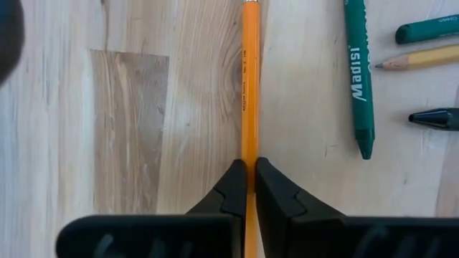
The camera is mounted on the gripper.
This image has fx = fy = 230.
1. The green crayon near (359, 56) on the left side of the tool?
No.
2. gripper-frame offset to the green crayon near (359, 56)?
0.045 m to the right, 0.052 m up and 0.007 m forward.
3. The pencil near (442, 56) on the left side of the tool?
No.
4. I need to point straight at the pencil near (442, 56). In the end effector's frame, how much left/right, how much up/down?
0.078 m to the right and 0.052 m up.
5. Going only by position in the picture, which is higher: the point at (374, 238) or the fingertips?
The fingertips.
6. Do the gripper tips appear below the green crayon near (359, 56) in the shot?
Yes.
